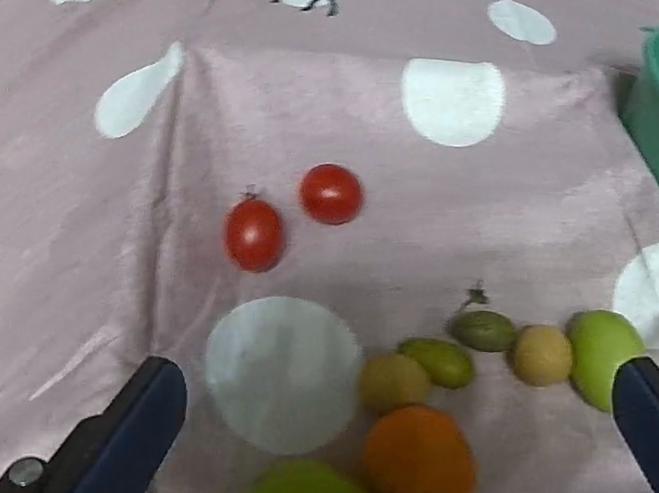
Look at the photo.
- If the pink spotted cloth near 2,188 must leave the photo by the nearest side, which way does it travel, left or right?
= left
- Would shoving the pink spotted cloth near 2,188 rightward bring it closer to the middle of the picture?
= yes
